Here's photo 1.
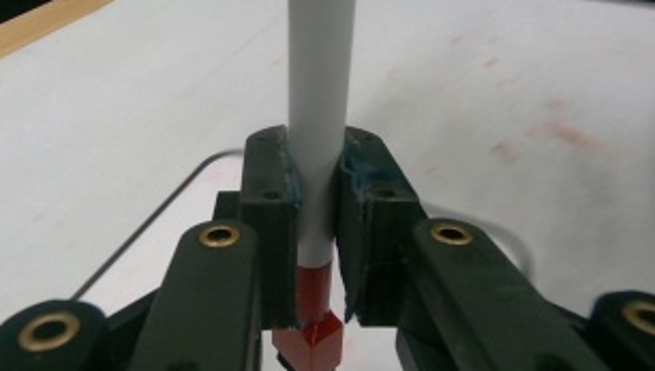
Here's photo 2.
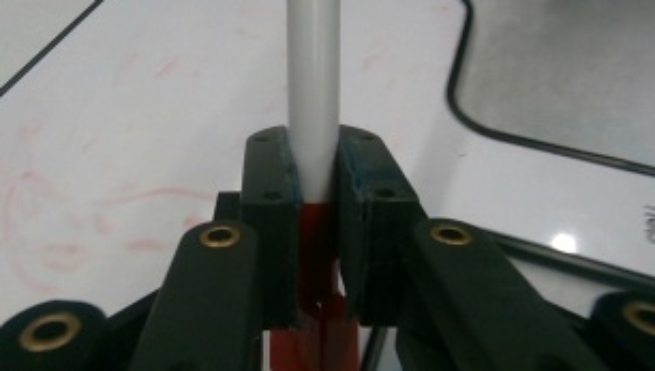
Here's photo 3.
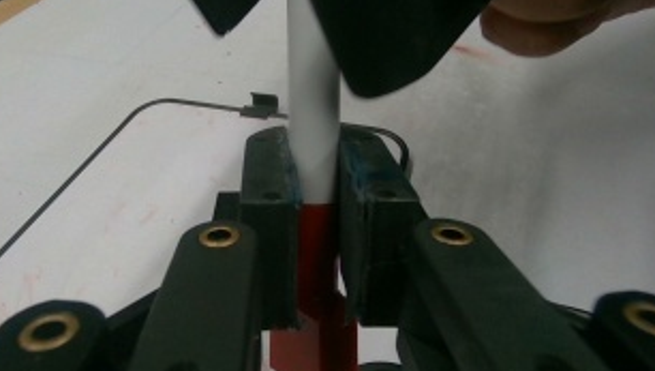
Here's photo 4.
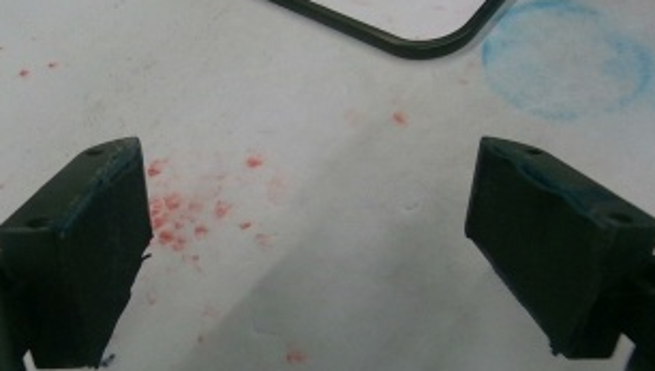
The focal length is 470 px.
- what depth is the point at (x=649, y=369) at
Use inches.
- 2.8 inches
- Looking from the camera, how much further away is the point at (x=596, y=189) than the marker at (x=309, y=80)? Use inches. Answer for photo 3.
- 5.0 inches
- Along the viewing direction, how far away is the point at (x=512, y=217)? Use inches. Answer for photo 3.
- 8.0 inches
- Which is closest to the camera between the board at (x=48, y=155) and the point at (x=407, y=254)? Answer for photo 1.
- the point at (x=407, y=254)
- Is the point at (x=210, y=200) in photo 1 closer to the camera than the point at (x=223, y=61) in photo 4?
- no
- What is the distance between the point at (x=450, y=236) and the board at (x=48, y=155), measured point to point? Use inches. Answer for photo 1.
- 9.6 inches
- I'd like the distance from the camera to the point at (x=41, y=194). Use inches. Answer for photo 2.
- 5.4 inches
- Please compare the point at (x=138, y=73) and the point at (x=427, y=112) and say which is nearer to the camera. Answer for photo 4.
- the point at (x=427, y=112)
